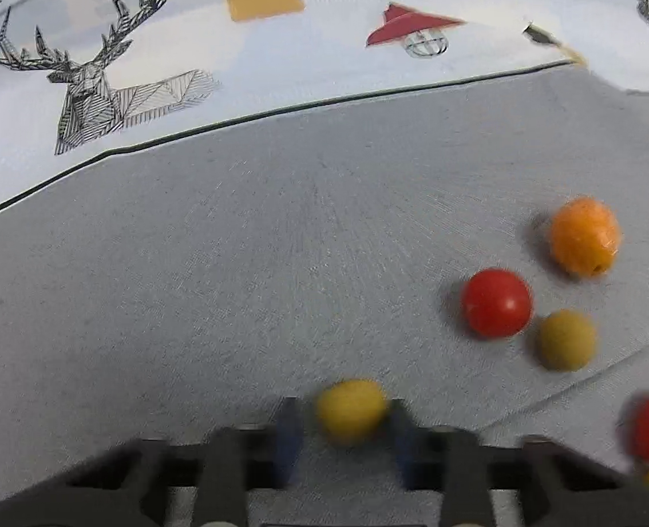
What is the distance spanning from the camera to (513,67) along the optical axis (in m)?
0.265

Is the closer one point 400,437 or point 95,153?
point 400,437

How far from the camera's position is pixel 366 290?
0.186 meters

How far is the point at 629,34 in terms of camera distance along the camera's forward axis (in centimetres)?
32.8

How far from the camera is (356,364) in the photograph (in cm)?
16.9

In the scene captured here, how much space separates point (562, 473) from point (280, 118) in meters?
0.231

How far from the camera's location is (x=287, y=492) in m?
0.143

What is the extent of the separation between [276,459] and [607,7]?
0.519 metres

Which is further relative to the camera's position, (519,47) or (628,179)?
(519,47)

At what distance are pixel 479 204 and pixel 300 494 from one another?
0.163 m

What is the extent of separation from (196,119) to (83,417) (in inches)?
7.22

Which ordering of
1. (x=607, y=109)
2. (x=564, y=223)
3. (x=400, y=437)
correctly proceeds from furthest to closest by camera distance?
1. (x=607, y=109)
2. (x=564, y=223)
3. (x=400, y=437)

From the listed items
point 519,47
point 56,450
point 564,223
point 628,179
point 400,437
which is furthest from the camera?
point 519,47

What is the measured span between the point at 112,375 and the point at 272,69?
219 mm

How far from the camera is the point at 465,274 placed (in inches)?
7.42

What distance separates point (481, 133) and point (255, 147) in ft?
0.434

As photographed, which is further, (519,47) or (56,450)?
(519,47)

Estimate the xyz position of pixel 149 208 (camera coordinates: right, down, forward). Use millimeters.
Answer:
(-93, -31, 213)

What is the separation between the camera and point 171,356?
17.2cm

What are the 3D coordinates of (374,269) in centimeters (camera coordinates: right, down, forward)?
(2.2, 0.2, 19.1)

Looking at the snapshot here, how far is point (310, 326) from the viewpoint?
178mm

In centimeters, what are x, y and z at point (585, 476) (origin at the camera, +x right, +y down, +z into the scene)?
(5.4, 4.3, 6.8)

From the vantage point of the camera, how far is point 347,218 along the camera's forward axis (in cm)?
20.6
